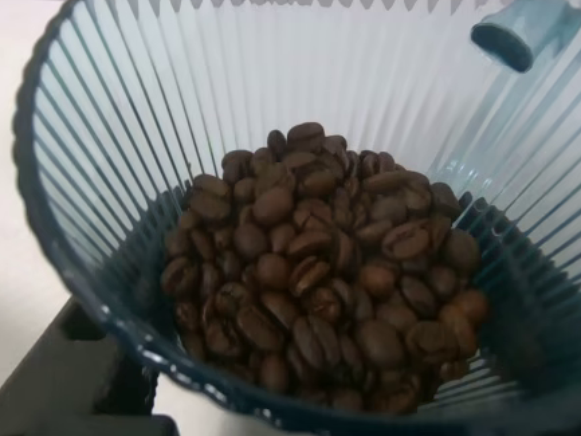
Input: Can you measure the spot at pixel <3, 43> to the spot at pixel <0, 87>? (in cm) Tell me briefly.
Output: My estimate is 3.5 cm.
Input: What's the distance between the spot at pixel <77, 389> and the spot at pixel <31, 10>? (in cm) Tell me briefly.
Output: Just about 25.0 cm.
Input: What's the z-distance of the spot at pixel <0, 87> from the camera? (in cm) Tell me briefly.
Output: Somewhere near 20.7 cm.
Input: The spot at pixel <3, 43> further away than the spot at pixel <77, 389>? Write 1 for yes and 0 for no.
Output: 1
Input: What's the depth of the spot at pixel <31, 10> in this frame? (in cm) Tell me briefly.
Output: Somewhere near 24.1 cm.
